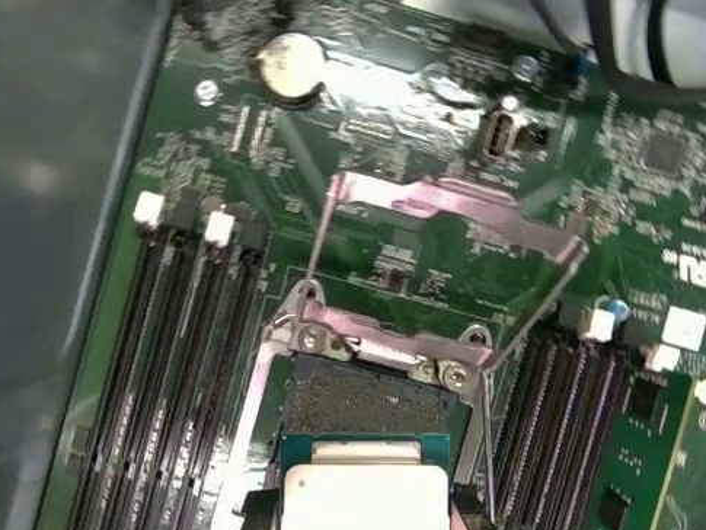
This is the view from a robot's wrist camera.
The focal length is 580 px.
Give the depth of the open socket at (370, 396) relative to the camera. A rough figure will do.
18 cm
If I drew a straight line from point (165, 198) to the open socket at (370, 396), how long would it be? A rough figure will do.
9 cm
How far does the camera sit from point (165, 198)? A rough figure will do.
16 cm
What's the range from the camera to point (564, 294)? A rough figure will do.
19 cm
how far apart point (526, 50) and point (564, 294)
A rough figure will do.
8 cm
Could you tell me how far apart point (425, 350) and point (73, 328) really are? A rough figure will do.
11 cm
